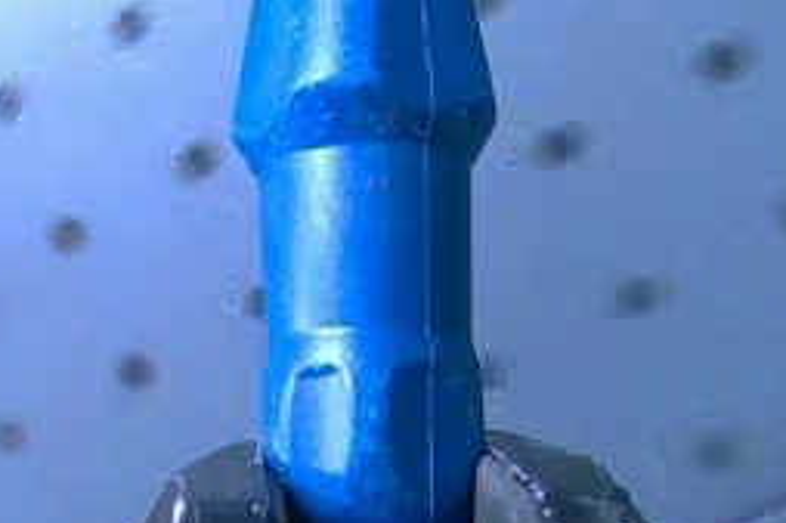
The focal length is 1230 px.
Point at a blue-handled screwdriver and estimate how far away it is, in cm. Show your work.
Position in the image: (366, 215)
Edges: (265, 423), (482, 427)
Size in pixels = √((482 - 265)² + (427 - 423)²) = 217 px
Actual size ≈ 1.7 cm
Distance from the camera = focal length · actual size / size in pixels = 1230 · 1.7 / 217 = 9.6 cm
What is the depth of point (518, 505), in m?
0.083
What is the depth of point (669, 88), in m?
0.178
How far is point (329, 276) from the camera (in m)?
0.095
